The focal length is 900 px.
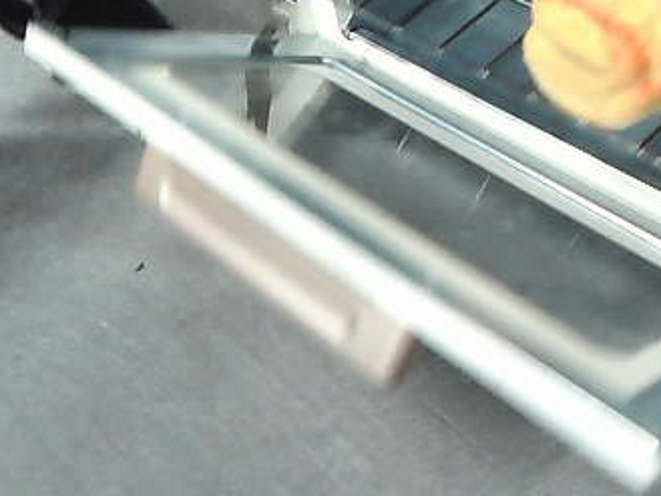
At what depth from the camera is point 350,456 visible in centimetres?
37.3

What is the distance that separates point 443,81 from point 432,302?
19.5 centimetres

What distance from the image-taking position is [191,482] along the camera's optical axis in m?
0.378

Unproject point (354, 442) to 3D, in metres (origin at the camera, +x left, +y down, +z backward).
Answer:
(-0.010, 0.082, -0.377)

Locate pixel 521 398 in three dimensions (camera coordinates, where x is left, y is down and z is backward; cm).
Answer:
(-5.5, 4.4, -26.0)

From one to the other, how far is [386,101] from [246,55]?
0.253 ft

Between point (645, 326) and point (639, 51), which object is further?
point (645, 326)

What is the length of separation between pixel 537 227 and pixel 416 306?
17.4cm

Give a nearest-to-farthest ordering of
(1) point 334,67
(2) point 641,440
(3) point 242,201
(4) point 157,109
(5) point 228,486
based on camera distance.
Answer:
(2) point 641,440
(3) point 242,201
(4) point 157,109
(5) point 228,486
(1) point 334,67

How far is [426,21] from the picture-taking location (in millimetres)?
505

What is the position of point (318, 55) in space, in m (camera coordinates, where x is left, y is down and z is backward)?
(0.007, -0.105, -0.503)

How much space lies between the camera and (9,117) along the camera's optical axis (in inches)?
21.59

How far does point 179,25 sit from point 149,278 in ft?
0.645

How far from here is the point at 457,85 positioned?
0.437 meters

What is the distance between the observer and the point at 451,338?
0.882ft

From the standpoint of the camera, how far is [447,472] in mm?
361

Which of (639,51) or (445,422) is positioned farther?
(445,422)

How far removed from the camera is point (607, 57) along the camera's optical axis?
31.3 cm

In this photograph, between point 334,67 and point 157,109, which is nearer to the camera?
point 157,109

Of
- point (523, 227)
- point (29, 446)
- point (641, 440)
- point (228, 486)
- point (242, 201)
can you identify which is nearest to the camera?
point (641, 440)

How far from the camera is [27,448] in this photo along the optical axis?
402 millimetres

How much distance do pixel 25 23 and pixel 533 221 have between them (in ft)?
0.806

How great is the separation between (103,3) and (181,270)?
0.129 meters
